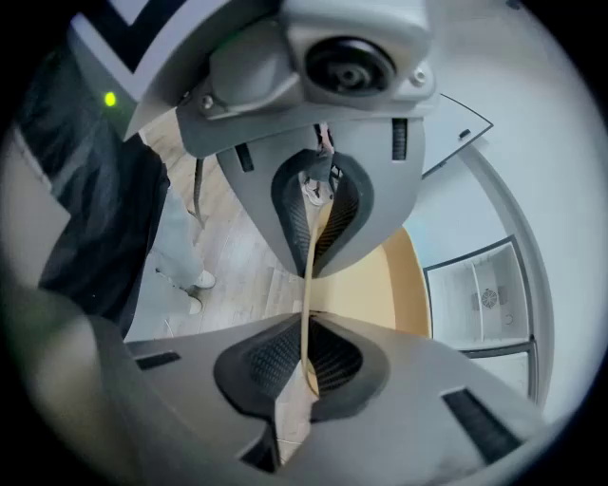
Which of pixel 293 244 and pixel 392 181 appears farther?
pixel 293 244

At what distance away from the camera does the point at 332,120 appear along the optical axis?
0.05 meters

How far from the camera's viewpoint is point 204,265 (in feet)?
2.90

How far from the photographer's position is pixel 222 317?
0.82m

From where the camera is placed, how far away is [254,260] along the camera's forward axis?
3.466 feet

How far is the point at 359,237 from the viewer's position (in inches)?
3.75

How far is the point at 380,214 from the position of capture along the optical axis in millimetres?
81

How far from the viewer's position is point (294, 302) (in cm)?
108.6

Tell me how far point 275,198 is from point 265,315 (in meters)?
1.07

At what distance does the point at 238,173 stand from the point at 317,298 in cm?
11.9

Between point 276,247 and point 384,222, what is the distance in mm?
78

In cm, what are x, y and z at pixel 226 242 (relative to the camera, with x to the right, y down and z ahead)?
(-59.1, 1.5, 100.7)

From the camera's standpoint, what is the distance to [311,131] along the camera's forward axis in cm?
5.8

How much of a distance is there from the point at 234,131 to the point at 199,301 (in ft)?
3.47

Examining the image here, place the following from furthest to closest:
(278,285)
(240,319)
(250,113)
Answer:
(278,285)
(240,319)
(250,113)

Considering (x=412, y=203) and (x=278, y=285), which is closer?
(x=412, y=203)

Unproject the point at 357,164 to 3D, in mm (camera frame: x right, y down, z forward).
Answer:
(27, -39, 66)

